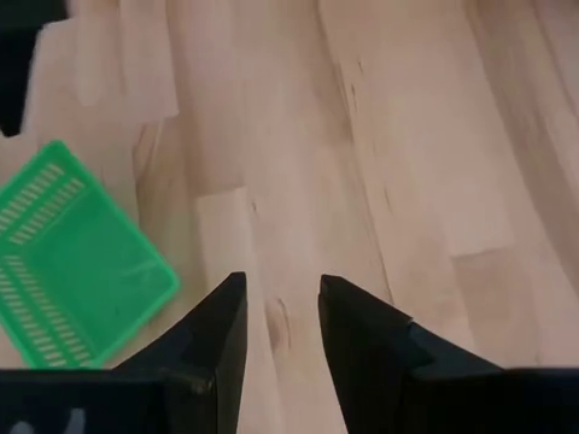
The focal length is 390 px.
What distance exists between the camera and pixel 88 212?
1.054 ft

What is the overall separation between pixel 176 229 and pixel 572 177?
0.974 ft

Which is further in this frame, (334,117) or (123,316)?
(334,117)

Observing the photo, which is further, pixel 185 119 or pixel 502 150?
pixel 185 119

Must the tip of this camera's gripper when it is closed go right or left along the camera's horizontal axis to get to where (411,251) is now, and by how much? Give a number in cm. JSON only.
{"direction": "right", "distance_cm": 8.9}

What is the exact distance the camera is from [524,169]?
30.4 centimetres

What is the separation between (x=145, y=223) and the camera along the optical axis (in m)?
0.32

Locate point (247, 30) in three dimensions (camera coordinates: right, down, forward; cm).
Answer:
(-3.8, -16.8, 35.2)

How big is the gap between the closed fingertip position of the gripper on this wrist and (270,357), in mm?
194

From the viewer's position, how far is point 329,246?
300 mm

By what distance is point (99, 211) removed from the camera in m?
0.32

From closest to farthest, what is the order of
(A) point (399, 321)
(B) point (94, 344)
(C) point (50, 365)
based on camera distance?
(A) point (399, 321)
(C) point (50, 365)
(B) point (94, 344)

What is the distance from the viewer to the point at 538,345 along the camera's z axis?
0.905 feet

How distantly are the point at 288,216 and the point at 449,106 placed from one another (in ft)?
0.50

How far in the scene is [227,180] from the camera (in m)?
0.32

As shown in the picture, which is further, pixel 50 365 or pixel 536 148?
pixel 536 148

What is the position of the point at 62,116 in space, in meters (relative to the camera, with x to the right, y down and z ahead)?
(-0.213, -0.094, 0.346)

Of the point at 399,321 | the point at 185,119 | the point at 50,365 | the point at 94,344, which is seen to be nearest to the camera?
the point at 399,321

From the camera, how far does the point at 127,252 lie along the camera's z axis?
311mm

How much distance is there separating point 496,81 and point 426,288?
17.3cm

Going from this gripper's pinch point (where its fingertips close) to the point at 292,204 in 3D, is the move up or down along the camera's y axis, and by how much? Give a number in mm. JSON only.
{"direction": "up", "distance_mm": 30}

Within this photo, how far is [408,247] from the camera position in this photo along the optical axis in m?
0.30

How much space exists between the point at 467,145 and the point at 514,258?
0.294ft

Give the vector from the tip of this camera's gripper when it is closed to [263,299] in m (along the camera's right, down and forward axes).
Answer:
(-0.020, 0.043, 0.185)

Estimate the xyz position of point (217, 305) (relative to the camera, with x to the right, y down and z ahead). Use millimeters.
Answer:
(-15, 19, 81)

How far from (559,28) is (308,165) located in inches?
8.81

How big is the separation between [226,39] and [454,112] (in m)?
0.20
